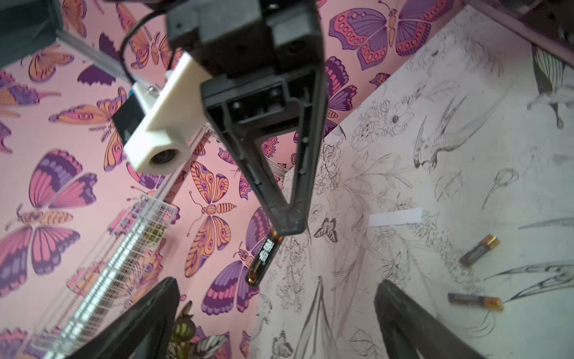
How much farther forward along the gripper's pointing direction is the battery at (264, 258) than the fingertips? About 1.9 cm, forward only.
